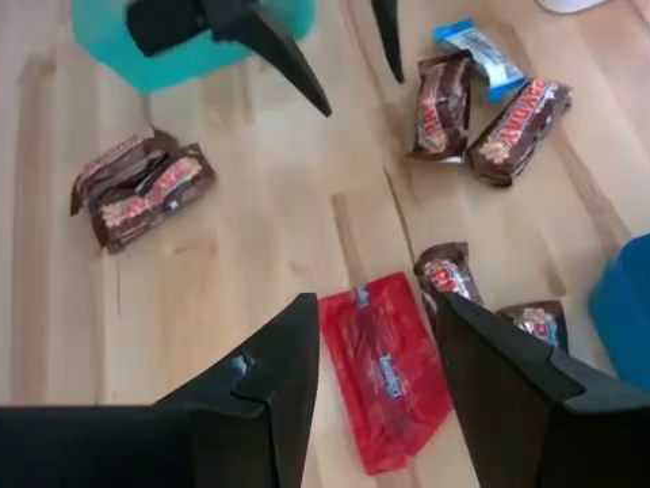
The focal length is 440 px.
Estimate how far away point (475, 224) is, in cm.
30.0
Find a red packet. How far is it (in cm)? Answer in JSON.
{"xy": [378, 339], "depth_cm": 27.4}
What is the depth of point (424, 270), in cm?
27.5
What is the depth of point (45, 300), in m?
0.324
